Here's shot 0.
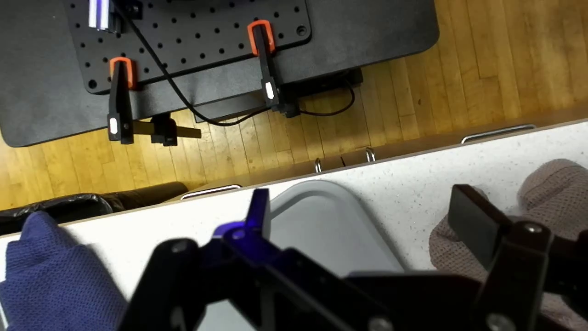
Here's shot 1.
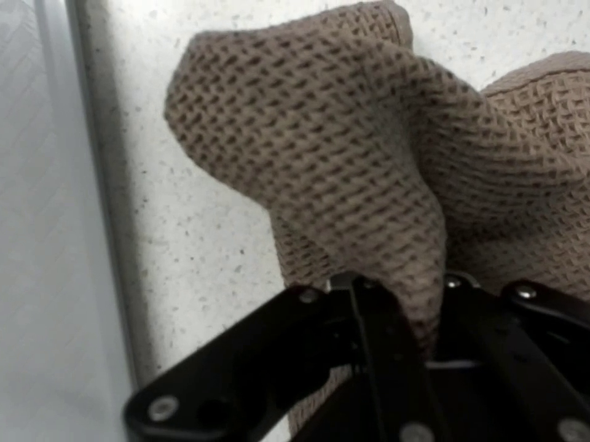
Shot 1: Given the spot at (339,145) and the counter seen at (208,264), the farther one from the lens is the counter seen at (208,264).
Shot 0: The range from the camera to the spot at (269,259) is 10cm.
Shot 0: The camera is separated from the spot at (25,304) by 40cm.
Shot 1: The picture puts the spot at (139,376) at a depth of 20cm.
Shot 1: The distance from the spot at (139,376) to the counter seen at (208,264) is 6cm.
